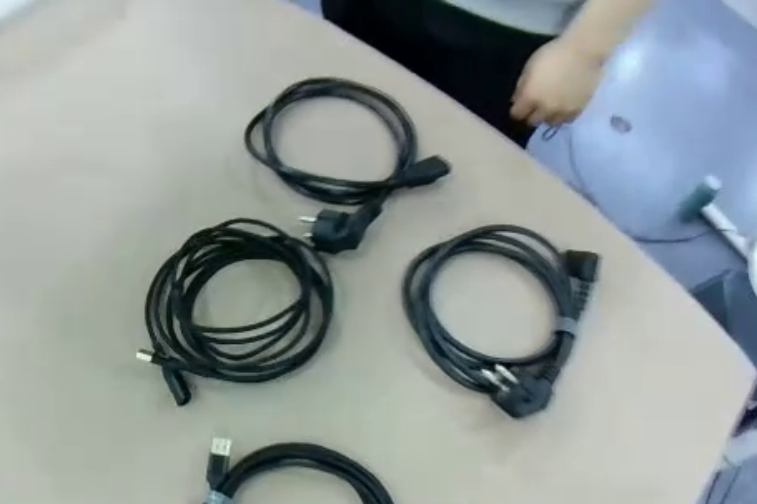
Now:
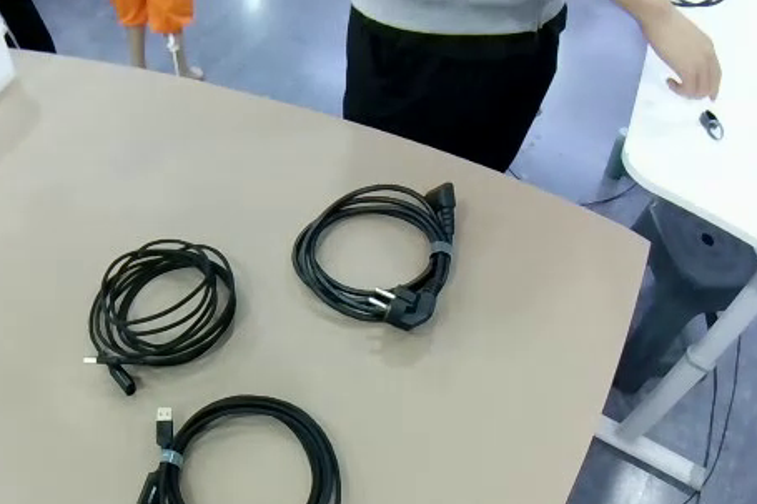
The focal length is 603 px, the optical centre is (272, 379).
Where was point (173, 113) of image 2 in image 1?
[288, 55]
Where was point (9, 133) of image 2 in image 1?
[84, 25]
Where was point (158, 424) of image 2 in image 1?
[212, 458]
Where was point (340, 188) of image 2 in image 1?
[469, 211]
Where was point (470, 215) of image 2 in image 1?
[600, 289]
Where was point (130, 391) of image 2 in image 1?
[183, 402]
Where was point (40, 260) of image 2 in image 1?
[97, 198]
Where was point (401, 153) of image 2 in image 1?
[542, 189]
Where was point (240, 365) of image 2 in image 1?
[318, 402]
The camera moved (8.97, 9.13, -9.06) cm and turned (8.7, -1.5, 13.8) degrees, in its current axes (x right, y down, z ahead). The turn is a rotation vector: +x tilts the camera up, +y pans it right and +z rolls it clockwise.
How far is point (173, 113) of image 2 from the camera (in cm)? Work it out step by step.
In image 1: (288, 55)
Lens distortion: too large to triangulate
Estimated depth: about 72.6 cm
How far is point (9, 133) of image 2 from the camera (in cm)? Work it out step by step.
In image 1: (84, 25)
Lens distortion: too large to triangulate
Estimated depth: about 77.3 cm
